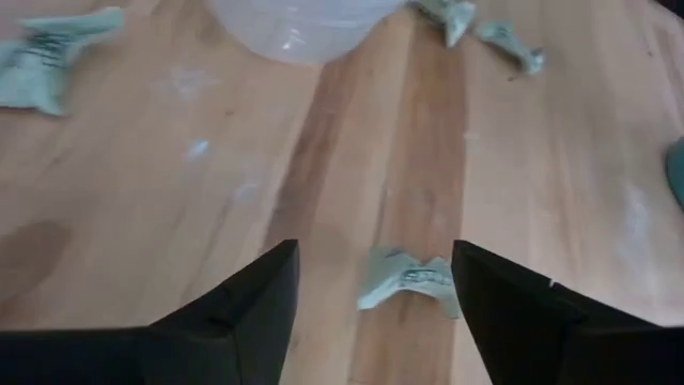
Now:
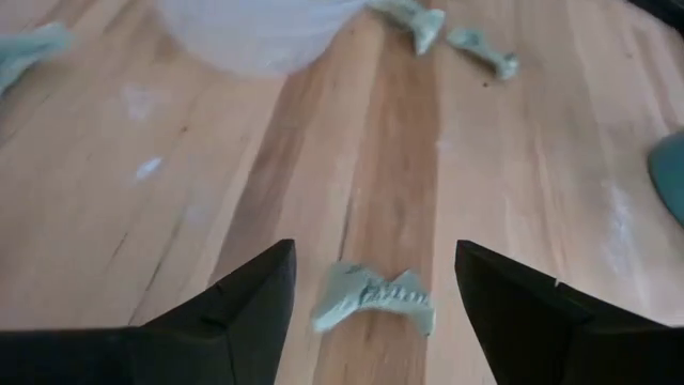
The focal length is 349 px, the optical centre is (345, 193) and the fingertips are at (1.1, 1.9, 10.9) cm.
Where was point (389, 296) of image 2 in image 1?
[423, 280]
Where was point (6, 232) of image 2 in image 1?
[71, 210]
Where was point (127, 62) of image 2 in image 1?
[175, 45]
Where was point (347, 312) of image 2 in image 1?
[386, 293]
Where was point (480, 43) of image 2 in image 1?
[507, 37]
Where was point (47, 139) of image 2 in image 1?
[104, 119]
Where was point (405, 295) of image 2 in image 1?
[438, 279]
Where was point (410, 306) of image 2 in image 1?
[441, 290]
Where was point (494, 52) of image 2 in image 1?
[520, 47]
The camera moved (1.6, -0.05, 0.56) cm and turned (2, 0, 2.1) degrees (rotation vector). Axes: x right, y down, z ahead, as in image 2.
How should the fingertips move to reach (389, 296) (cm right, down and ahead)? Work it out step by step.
In image 1: (423, 280)
Lens distortion: small
Corrected for the turn = (423, 280) rotated by (-2, 0, -2.1) degrees = (427, 290)
Disparity in x = 427 - 389 = 38 px
Pixels from centre = 427 - 345 = 82 px
Depth = (focal length × move right - pixels from centre × move ahead) / disparity = (349 × 1.6 - 82 × 0.56) / 38 = (558.4 - 45.92) / 38 = 512.48 / 38 = 13.5 cm
Right of the camera = (x - centre x) × depth / focal length = (389 - 345) × 13.5 / 349 = 1.7 cm
Down from the camera = (y - centre y) × depth / focal length = (296 - 193) × 13.5 / 349 = 4.0 cm
From the fingertips = (right, down, depth) - fingertips = (1.7, 4.0, 13.5) - (1.1, 1.9, 10.9) = (0.6, 2.1, 2.6) cm
Between the fingers? no
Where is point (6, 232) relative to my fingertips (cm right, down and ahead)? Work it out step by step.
In image 1: (71, 210)
Lens distortion: small
Corrected for the turn = (71, 210) rotated by (-2, 0, -2.1) degrees = (71, 232)
Disparity in x = 71 - 6 = 65 px
Pixels from centre = 71 - 345 = -274 px
Depth = (focal length × move right - pixels from centre × move ahead) / disparity = (349 × 1.6 - (-274) × 0.56) / 65 = (558.4 - (-153.44)) / 65 = 711.84 / 65 = 11.0 cm
Right of the camera = (x - centre x) × depth / focal length = (6 - 345) × 11.0 / 349 = -10.7 cm
Down from the camera = (y - centre y) × depth / focal length = (232 - 193) × 11.0 / 349 = 1.2 cm
From the fingertips = (right, down, depth) - fingertips = (-10.7, 1.2, 11.0) - (1.1, 1.9, 10.9) = (-11.8, -0.7, 0.1) cm
Between the fingers? no
